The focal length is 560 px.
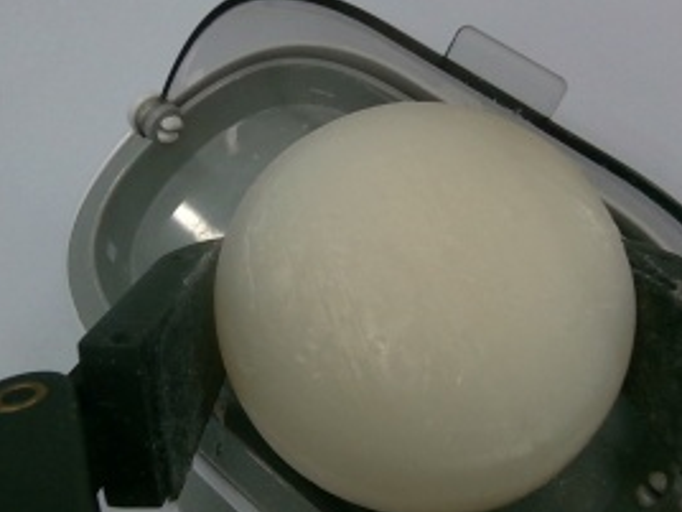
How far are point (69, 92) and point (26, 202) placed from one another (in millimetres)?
40

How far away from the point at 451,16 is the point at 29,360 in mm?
163

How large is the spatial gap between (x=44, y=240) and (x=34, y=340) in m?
0.030

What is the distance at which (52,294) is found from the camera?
0.550 ft

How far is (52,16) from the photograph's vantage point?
0.658 ft

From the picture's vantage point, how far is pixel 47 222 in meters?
0.175

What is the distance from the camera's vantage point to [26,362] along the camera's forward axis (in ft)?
0.533

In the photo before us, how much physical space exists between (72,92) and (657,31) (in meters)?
0.187

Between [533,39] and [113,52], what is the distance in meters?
0.138

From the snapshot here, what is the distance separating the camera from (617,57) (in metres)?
0.158

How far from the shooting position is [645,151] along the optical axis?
14.9 centimetres

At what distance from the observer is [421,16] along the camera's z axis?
17.3cm

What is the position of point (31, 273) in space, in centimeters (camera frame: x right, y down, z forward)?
(-9.3, 0.5, 17.1)

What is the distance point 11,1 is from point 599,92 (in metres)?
0.207

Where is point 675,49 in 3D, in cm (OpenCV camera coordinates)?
(9.8, -6.1, 15.5)

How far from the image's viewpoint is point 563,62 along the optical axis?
16.0 cm

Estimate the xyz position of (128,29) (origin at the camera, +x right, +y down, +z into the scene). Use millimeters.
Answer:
(-73, -78, 193)

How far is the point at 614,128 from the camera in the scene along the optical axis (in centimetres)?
15.2
